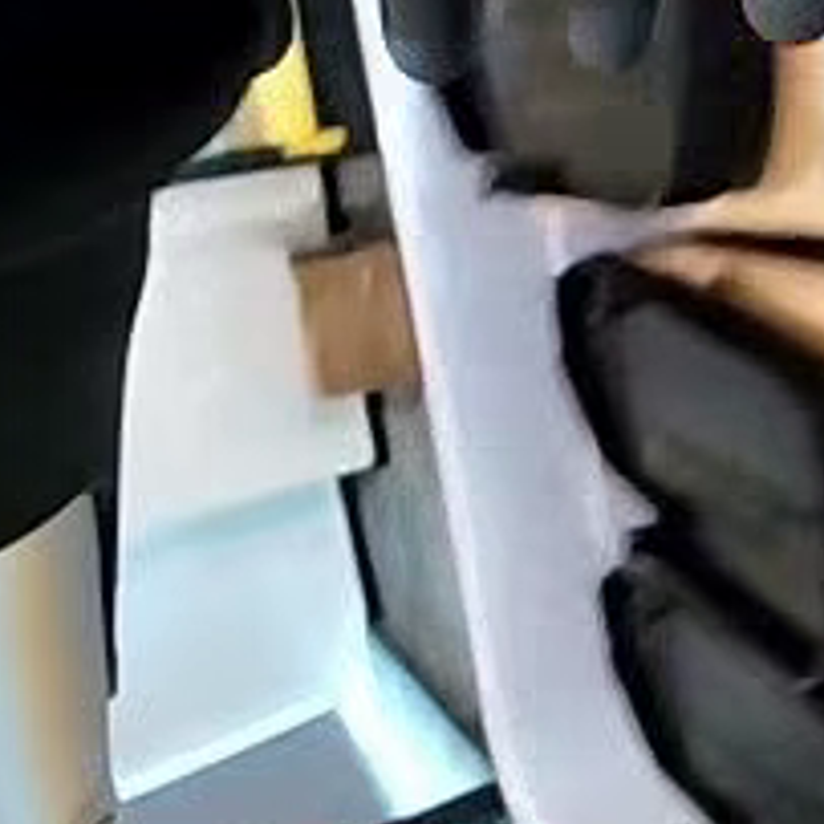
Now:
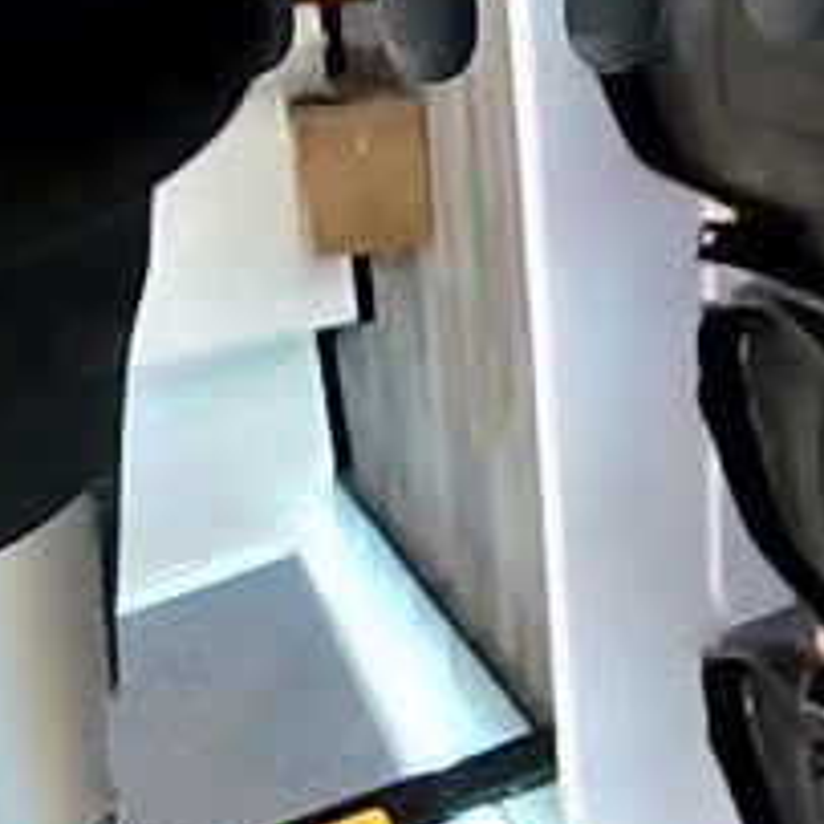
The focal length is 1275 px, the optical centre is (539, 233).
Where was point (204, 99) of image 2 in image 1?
on the gripper
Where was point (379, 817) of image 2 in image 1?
out of view
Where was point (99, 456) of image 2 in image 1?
on the gripper
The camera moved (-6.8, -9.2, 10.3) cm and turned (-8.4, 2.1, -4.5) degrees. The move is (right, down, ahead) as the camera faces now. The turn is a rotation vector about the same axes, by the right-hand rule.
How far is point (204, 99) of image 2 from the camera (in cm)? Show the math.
Match in image 1: it moves with the camera, so can't triangulate
Estimated depth ≈ 6.6 cm
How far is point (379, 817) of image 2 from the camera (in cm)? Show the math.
Match in image 1: out of view, so can't triangulate
Estimated depth ≈ 77.7 cm
